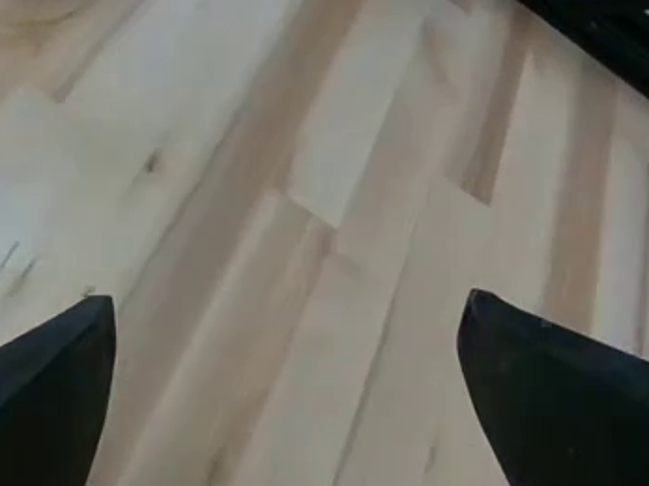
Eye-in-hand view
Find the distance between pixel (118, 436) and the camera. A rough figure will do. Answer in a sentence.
In camera coordinates, pixel (118, 436) has a depth of 24 cm.
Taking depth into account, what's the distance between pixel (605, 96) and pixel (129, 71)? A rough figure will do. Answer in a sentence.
Going straight from pixel (605, 96) to pixel (129, 71) covers 40 cm.
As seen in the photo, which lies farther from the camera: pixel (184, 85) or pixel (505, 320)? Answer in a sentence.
In terms of distance to the camera, between pixel (184, 85) and pixel (505, 320) the larger belongs to pixel (184, 85).
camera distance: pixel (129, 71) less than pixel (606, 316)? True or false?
True
